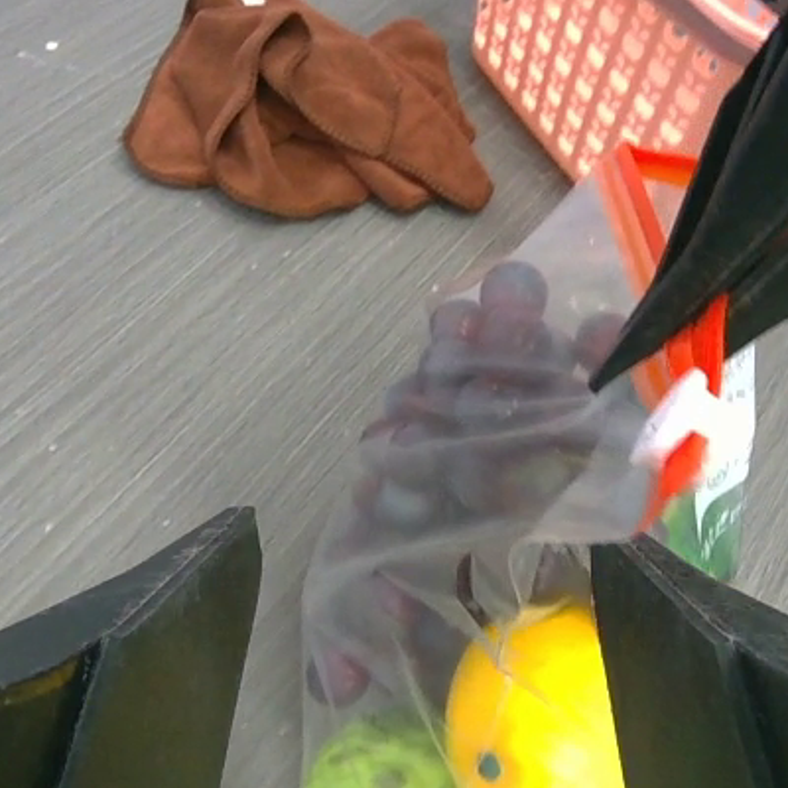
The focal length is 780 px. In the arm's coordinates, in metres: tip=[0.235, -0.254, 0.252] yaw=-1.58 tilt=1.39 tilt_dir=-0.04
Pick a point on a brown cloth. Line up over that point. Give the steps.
Brown cloth: pixel (294, 103)
Where the gripper would land: (347, 724)
Offset right in the image ≈ -0.055 m
Offset up in the image ≈ 0.335 m
Image right, in the arm's axes = (cos(yaw), sin(yaw)) = (cos(-1.58), sin(-1.58)) = (-0.009, -1.000)
Image up, in the arm's axes = (-sin(yaw), cos(yaw)) = (1.000, -0.009)
Move = offset right × image right + offset up × image up = -0.055 × (-0.009, -1.000) + 0.335 × (1.000, -0.009) = (0.335, 0.052) m
Goal = tip + move = (0.235, -0.254) + (0.335, 0.052) = (0.570, -0.202) m
Length of the move = √(0.335² + 0.052²) = 0.339 m
Lined up to begin with (within 0.02 m)? 0.339 ≥ 0.02, so no
